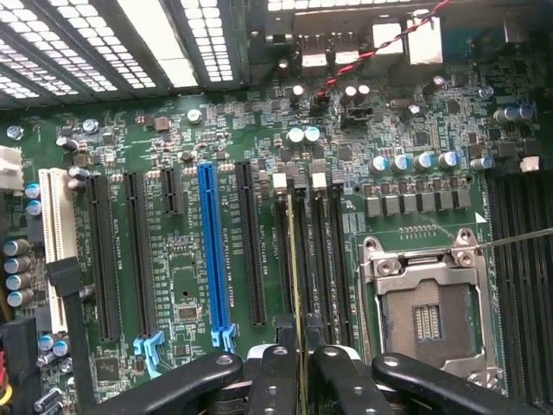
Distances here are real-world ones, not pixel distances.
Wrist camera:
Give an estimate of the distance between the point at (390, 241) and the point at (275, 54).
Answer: Approximately 123 millimeters.
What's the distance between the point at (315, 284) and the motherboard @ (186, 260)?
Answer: Estimated: 74 millimeters.
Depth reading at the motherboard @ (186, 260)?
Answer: The camera is 192 millimeters from the motherboard @ (186, 260).
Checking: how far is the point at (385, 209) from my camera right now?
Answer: I'd estimate 191 millimeters.
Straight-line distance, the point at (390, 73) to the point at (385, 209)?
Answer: That's roughly 77 millimeters.
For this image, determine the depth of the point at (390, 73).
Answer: 190 millimeters or so.
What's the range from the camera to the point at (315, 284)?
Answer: I'd say 192 millimeters.
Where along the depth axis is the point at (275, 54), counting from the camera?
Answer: Approximately 185 millimeters.
